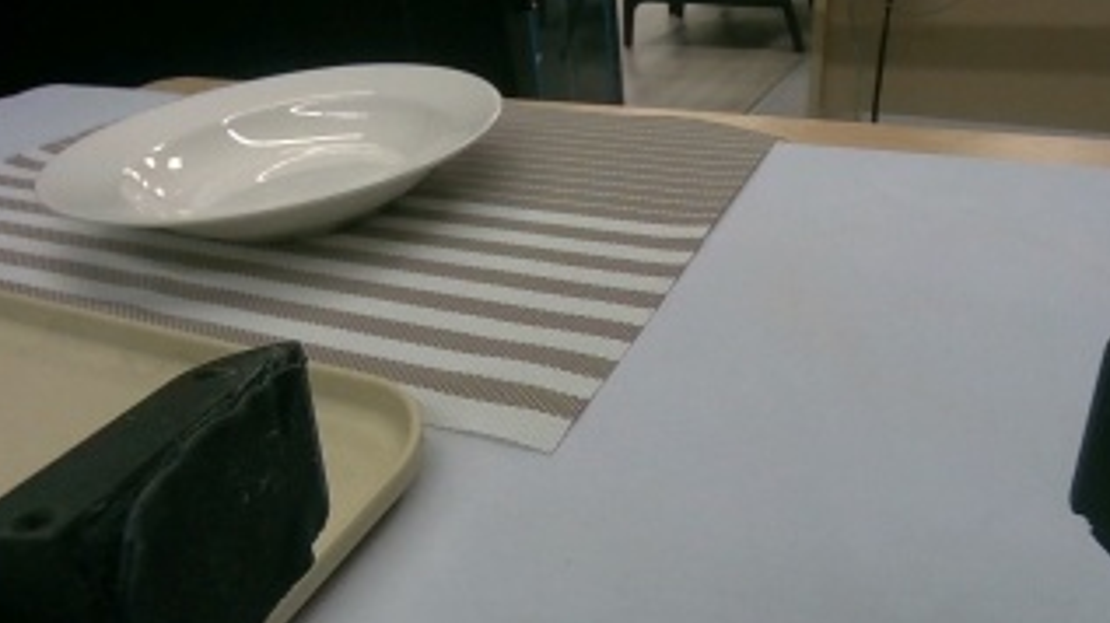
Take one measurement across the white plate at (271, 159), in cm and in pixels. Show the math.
True span: about 19.6 cm
Edge pixels: (46, 204), (499, 113)
Span in pixels = sqrt((499 - 46)^2 + (204 - 113)^2) = 462 px
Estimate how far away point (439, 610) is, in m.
0.18
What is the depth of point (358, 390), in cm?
23.8
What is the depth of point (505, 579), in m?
0.19
